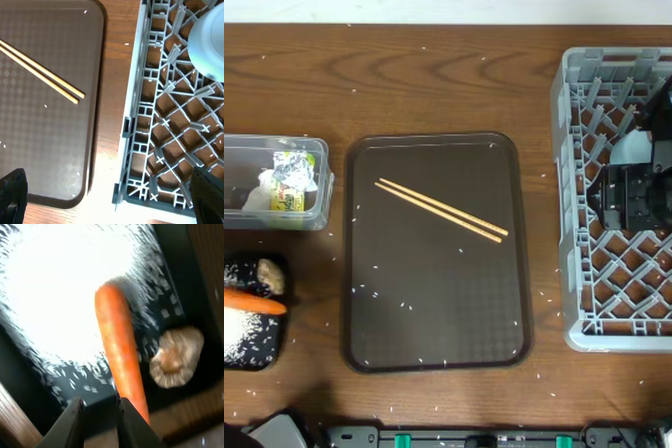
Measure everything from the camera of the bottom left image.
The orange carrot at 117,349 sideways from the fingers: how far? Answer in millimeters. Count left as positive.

-15

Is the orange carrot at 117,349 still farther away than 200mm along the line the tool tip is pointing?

Nope.

